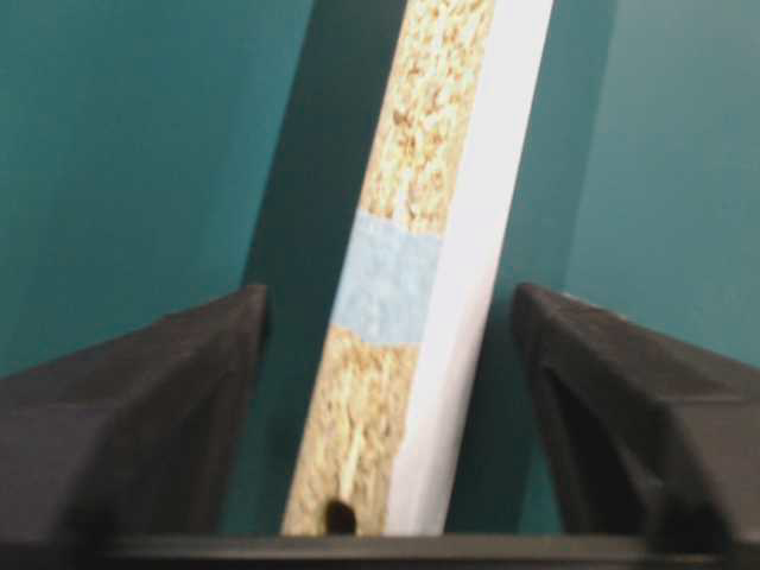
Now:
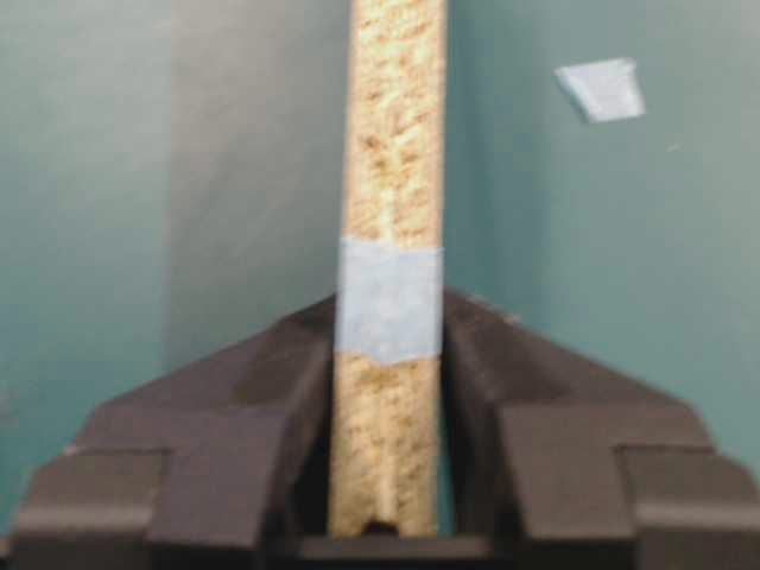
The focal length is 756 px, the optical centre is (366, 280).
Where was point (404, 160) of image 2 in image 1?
moved
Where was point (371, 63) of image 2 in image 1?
moved
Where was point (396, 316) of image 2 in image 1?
moved
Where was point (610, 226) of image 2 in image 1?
out of view
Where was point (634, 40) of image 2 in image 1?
out of view
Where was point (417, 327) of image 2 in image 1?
moved
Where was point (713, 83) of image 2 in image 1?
out of view
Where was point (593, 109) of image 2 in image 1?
out of view
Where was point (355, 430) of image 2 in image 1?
moved
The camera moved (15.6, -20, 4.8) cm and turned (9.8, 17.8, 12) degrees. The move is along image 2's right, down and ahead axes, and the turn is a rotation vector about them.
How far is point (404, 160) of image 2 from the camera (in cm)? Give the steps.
In image 1: it moved, so can't triangulate
Depth by eye ≈ 12.1 cm
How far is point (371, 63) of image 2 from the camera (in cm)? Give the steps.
In image 1: it moved, so can't triangulate
Depth by eye ≈ 12.4 cm
